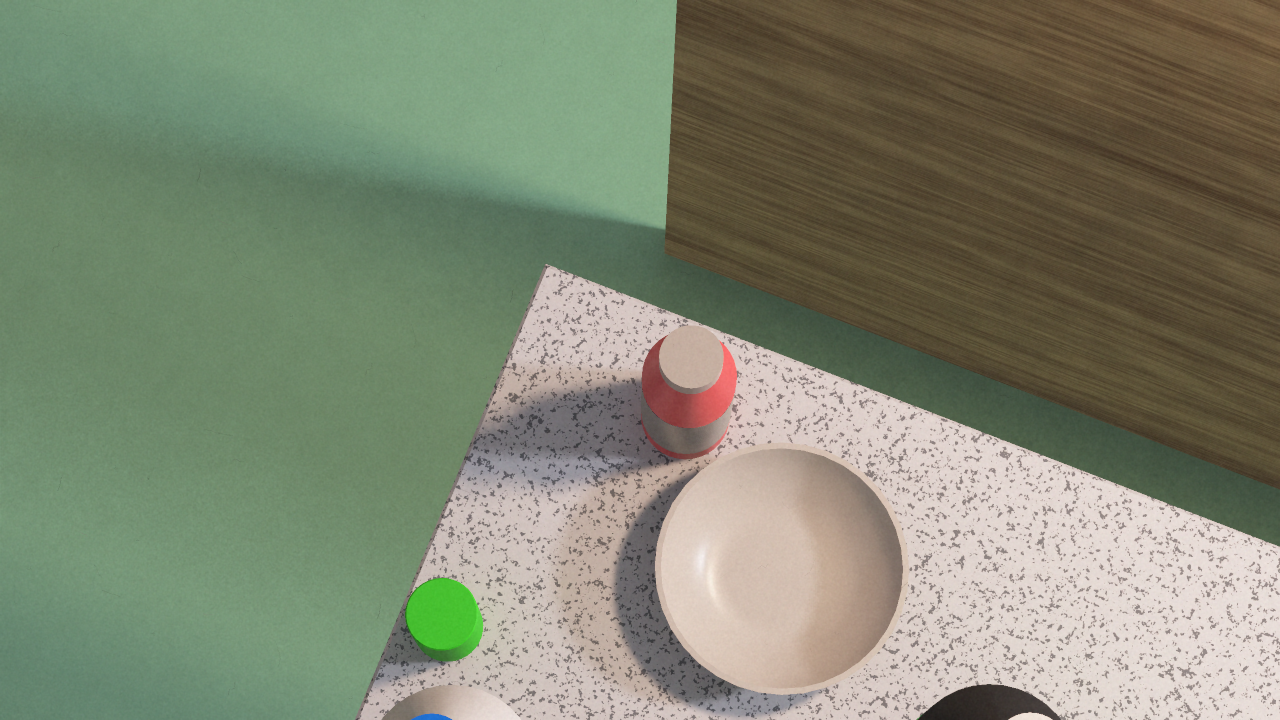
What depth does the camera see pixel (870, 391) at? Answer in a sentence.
Its depth is about 1.38 m.

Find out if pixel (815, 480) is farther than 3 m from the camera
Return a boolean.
False

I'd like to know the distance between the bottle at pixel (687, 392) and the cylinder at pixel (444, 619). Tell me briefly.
Straight line: 0.17 m.

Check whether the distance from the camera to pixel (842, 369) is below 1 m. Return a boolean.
False

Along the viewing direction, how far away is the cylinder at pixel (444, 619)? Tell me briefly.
About 1.30 m from the camera.

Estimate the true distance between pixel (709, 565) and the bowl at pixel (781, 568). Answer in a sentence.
That's roughly 0.04 m.

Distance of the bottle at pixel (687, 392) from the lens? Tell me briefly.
Close to 1.25 m.

